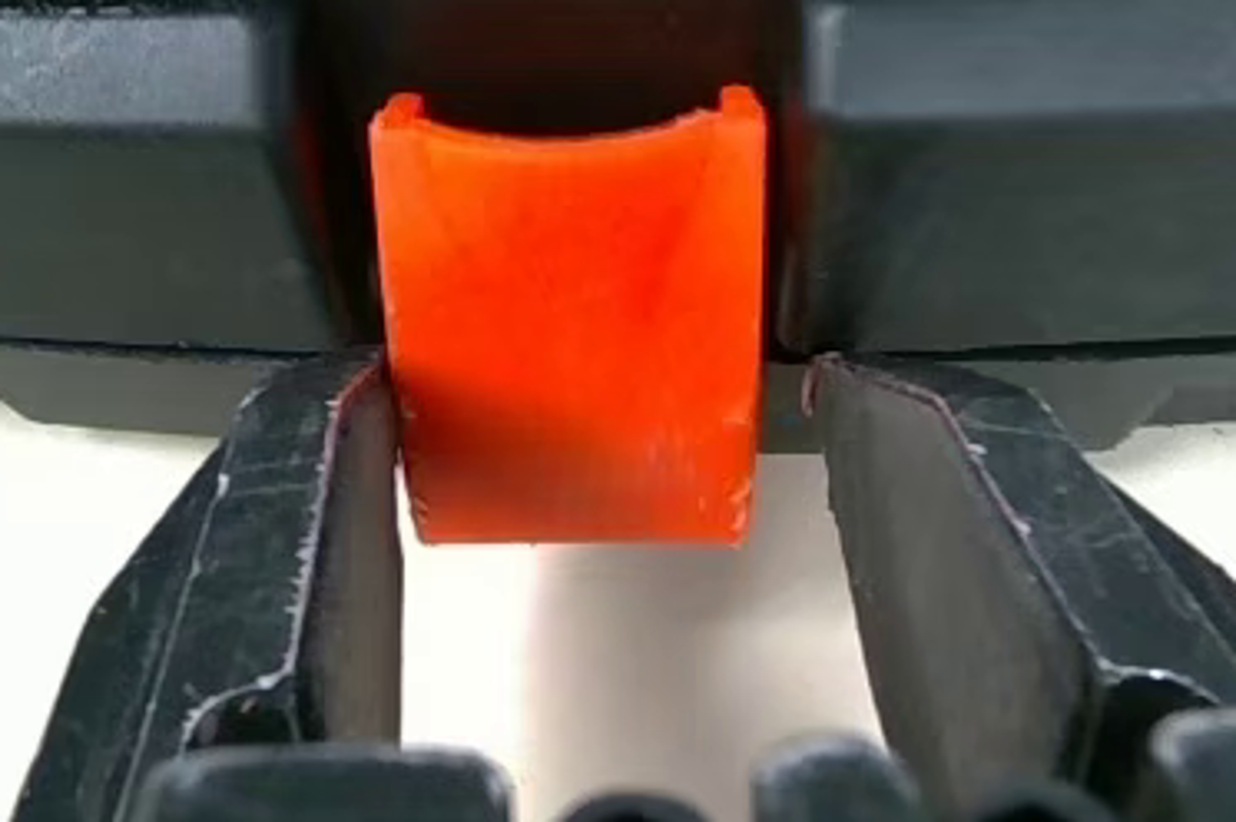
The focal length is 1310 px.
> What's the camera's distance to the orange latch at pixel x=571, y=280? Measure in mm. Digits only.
97
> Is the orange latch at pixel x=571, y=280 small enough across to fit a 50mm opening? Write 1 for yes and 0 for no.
1
